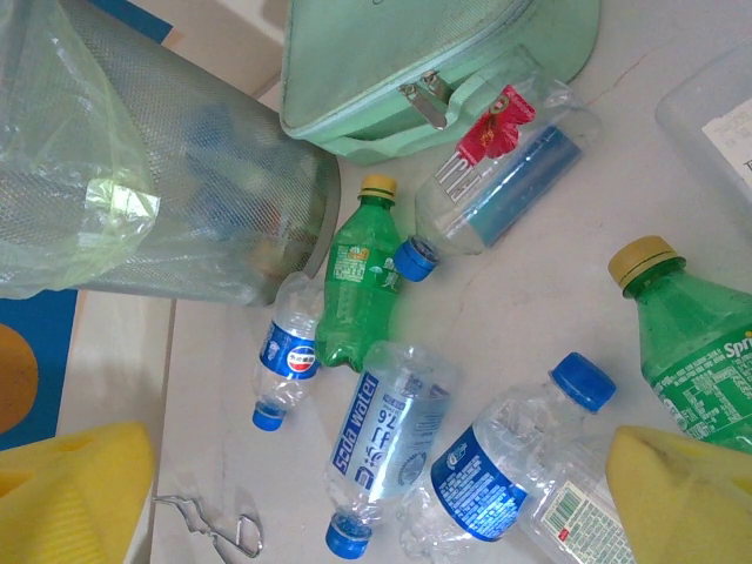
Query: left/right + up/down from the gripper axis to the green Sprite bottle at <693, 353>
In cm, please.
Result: right: 13.0 centimeters / down: 3.9 centimeters
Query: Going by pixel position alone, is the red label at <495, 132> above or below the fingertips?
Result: above
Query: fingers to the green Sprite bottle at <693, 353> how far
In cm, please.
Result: 16.1 centimeters
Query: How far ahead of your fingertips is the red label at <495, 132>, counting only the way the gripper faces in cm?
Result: 23.1 centimeters
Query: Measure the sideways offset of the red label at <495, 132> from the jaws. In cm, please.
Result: right: 7.2 centimeters
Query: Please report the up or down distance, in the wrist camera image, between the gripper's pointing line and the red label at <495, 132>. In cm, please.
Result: up: 2.7 centimeters
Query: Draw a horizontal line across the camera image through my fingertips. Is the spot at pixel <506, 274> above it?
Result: yes
